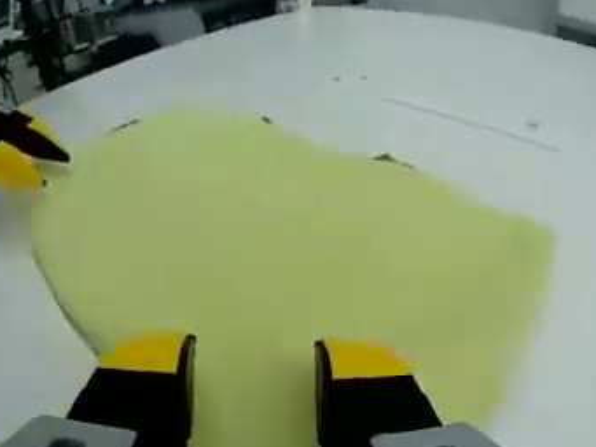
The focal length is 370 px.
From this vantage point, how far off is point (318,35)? 0.621 m
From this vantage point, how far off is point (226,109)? 0.368 m
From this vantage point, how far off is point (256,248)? 0.197 m
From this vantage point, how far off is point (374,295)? 0.165 m
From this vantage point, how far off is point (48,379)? 0.134 m
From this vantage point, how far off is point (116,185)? 0.254 m
